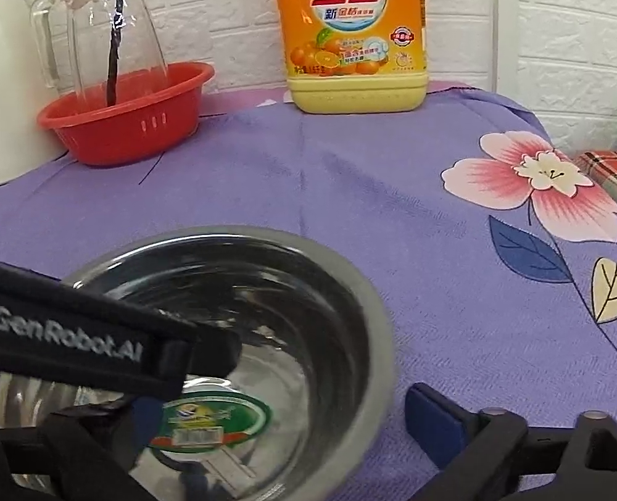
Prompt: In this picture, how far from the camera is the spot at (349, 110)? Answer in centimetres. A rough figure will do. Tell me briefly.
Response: Around 44 centimetres.

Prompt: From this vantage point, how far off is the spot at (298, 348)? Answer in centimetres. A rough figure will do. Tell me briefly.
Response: Looks like 16 centimetres.

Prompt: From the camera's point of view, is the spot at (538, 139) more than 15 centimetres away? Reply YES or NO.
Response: YES

